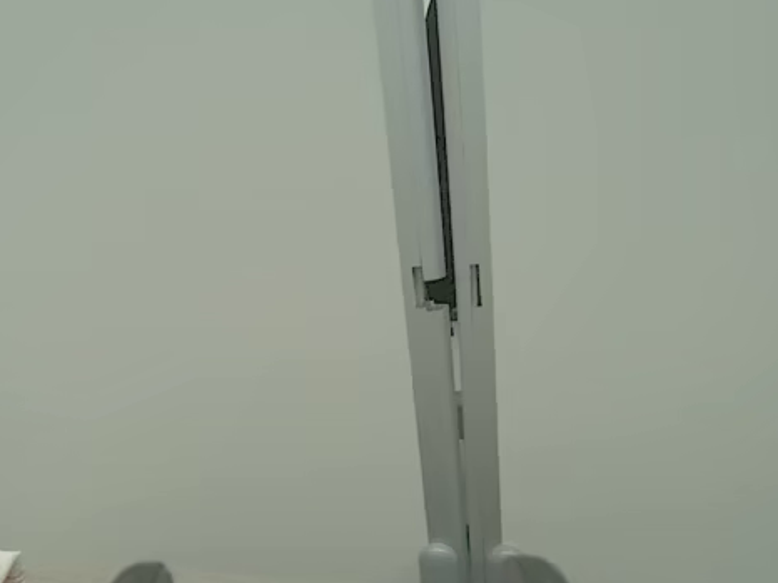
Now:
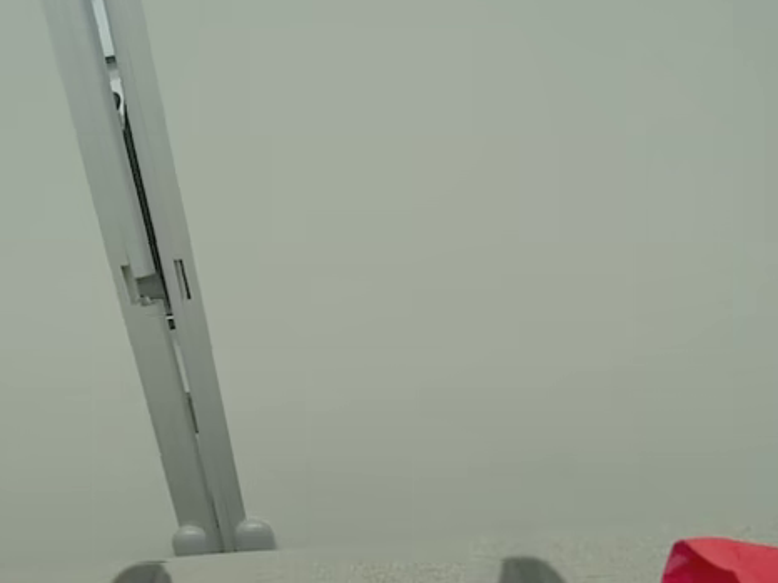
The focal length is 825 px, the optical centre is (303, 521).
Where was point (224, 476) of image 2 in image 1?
[487, 498]
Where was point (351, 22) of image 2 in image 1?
[718, 5]
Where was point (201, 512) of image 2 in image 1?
[453, 529]
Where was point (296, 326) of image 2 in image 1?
[596, 344]
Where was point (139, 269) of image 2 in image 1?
[430, 272]
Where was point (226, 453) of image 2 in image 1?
[493, 473]
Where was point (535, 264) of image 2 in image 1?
out of view
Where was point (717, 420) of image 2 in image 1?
out of view
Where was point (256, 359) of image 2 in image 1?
[544, 377]
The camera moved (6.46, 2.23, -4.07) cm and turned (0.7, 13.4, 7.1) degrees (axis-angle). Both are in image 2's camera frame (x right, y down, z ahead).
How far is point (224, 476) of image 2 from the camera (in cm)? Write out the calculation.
Same point in image 1: (487, 498)
Lens distortion: small
Corrected for the turn = (487, 498) rotated by (-0.7, -13.4, -7.1) degrees = (288, 498)
Shift in x = 288 - 224 = 64 px
Pixels from centre = 288 - 303 = -15 px
Depth = (focal length * move right - pixels from centre * move ahead) / shift = (825 * 6.46 - (-15) * (-4.07)) / 64 = (5329.5 - 61.05) / 64 = 5268.45 / 64 = 82.3 cm
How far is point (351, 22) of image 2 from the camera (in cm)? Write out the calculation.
Same point in image 1: (718, 5)
Lens distortion: too large to triangulate
Estimated depth ~ 64.5 cm
